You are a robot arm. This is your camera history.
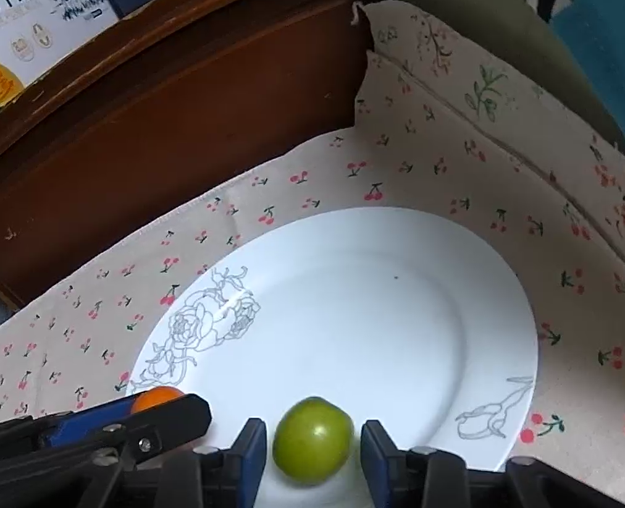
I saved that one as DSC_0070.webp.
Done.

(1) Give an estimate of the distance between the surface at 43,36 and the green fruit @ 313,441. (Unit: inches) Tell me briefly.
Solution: I get 17.8 inches.
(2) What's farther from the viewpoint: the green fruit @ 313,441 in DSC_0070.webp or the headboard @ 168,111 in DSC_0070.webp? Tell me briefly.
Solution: It would be the headboard.
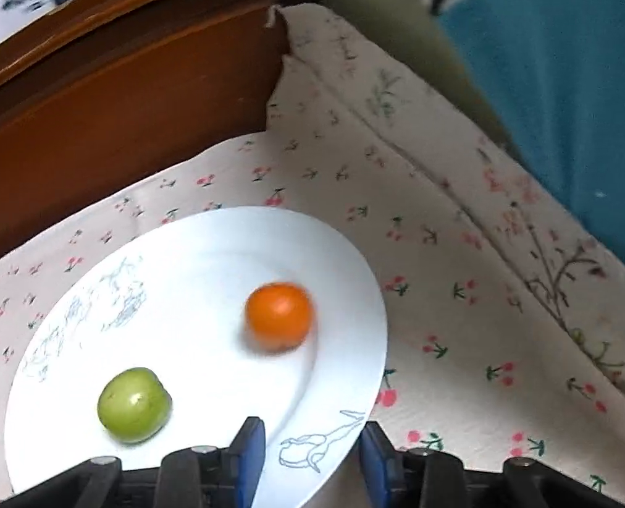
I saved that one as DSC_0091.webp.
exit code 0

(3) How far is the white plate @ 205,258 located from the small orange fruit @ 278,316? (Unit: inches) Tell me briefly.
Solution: Close to 2.6 inches.
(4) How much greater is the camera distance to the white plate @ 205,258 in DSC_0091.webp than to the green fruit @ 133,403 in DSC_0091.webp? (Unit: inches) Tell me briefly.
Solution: 2.7 inches behind.
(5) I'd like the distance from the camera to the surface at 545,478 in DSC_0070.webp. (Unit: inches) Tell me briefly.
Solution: Estimated at 2.9 inches.
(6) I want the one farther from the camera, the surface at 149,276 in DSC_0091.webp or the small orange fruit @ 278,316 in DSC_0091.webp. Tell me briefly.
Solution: That's the surface at 149,276 in DSC_0091.webp.
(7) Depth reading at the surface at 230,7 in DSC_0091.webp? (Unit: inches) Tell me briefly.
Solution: Around 11.8 inches.
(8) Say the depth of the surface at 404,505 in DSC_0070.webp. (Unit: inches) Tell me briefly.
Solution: Approximately 3.6 inches.
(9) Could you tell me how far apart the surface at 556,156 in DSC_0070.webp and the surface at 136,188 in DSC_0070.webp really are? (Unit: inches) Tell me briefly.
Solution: I'd say 12.9 inches.
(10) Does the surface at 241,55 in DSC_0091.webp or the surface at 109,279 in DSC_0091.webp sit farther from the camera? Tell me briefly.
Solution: the surface at 241,55 in DSC_0091.webp
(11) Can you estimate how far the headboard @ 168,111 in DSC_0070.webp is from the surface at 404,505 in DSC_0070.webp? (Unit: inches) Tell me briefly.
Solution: Estimated: 13.0 inches.
